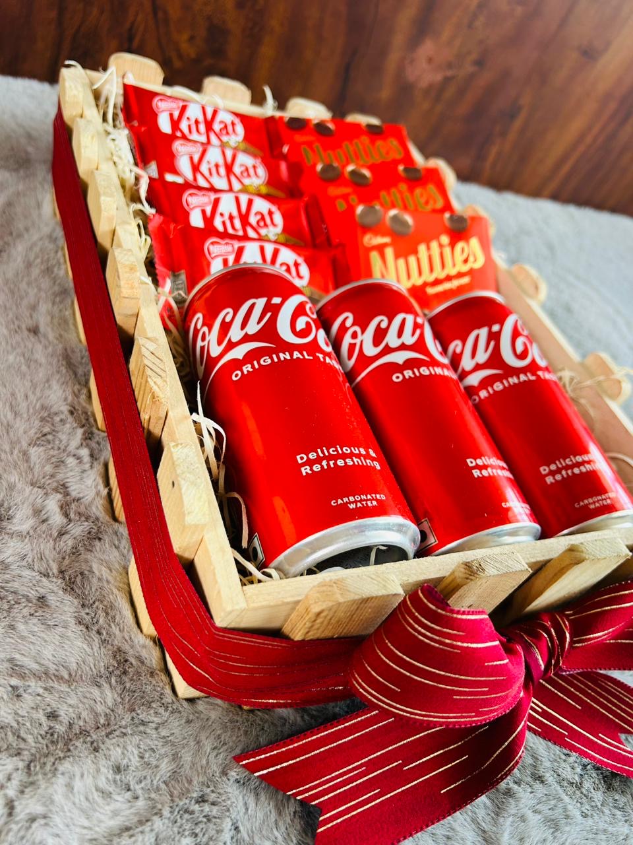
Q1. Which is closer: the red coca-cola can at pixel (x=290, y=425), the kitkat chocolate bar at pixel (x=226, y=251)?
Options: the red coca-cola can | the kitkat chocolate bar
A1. the red coca-cola can

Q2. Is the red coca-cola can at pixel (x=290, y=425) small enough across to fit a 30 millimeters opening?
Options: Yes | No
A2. No

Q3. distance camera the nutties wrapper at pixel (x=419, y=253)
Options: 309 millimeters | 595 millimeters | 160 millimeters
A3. 595 millimeters

